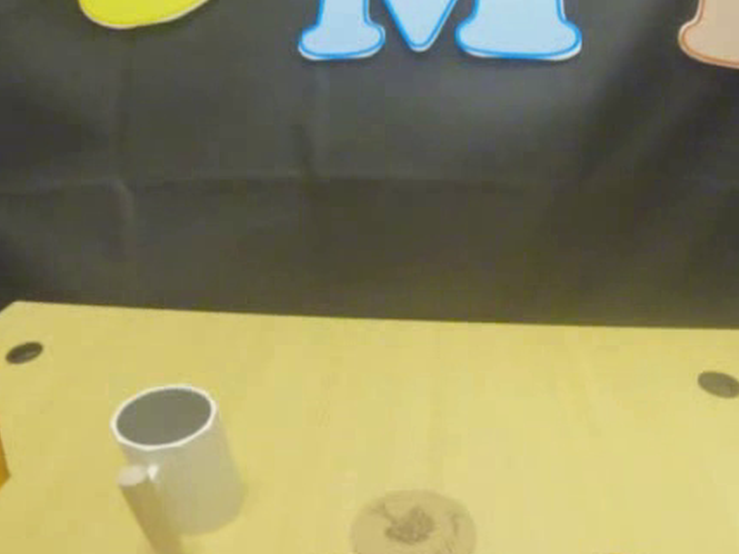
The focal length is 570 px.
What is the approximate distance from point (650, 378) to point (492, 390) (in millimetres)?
183

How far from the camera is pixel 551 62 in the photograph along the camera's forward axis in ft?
2.039

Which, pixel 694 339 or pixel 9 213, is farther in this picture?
pixel 9 213

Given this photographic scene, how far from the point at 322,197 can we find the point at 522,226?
0.271 metres

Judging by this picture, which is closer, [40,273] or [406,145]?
[406,145]

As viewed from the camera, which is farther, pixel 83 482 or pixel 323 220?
pixel 323 220

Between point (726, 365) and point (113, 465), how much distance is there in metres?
0.674

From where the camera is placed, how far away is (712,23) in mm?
549

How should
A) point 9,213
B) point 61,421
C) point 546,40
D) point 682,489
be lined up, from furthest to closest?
point 9,213
point 546,40
point 61,421
point 682,489

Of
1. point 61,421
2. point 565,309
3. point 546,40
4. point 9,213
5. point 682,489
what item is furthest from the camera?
point 9,213

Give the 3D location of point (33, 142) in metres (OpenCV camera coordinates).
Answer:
(-0.565, -0.258, 0.770)

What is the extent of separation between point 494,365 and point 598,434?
6.27 inches

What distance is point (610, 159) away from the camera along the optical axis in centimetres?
64.6

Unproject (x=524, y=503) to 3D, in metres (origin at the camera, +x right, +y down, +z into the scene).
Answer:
(0.113, 0.196, 0.378)

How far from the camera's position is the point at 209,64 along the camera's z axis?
0.713 m

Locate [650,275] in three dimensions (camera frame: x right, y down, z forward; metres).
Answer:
(0.379, -0.008, 0.684)

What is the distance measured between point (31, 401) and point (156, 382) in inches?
6.07

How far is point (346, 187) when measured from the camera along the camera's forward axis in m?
0.732

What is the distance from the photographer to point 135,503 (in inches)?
10.96

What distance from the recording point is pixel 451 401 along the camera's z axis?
1.711ft

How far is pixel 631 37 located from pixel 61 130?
838mm

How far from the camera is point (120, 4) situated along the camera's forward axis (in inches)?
27.10

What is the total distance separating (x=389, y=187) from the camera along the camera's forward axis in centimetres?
71.9
